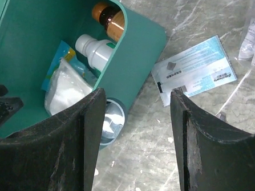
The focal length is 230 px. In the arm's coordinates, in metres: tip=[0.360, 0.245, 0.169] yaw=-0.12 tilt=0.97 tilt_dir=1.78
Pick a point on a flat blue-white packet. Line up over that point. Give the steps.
Flat blue-white packet: pixel (194, 69)
Where the gripper would land: (195, 81)
Gap right in the image ≈ -0.001 m
Gap up in the image ≈ 0.015 m
Image right, in the arm's axes = (cos(yaw), sin(yaw)) = (cos(-0.12), sin(-0.12)) = (0.993, -0.120)
Image up, in the arm's axes = (-sin(yaw), cos(yaw)) = (0.120, 0.993)
Move = gap right * image right + gap up * image up = -0.001 * (0.993, -0.120) + 0.015 * (0.120, 0.993) = (0.001, 0.015) m
New position = tip + move = (0.360, 0.245) + (0.001, 0.015) = (0.361, 0.260) m
Length of the move = sqrt(0.001^2 + 0.015^2) = 0.015 m
Lined up before the move (within 0.02 m)? 0.015 < 0.02, so yes
